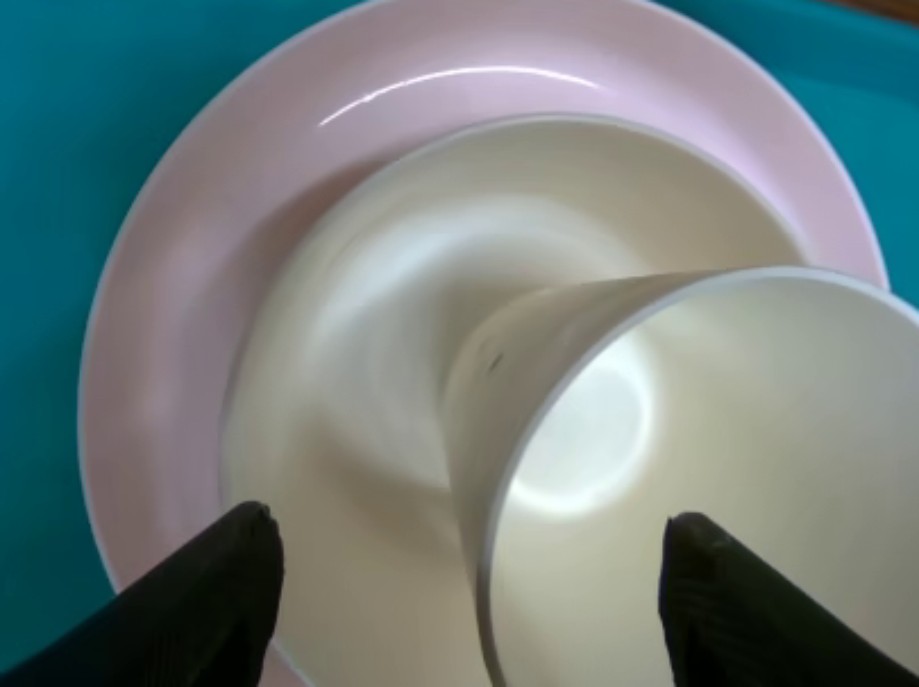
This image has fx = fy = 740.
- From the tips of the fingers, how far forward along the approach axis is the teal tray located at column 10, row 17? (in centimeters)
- approximately 9.3 cm
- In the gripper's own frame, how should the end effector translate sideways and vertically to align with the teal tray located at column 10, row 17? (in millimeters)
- 98 mm left, then 54 mm up
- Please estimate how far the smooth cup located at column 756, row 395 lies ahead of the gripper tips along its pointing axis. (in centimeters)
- approximately 5.1 cm
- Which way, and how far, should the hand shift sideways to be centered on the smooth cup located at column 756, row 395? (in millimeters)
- 57 mm right
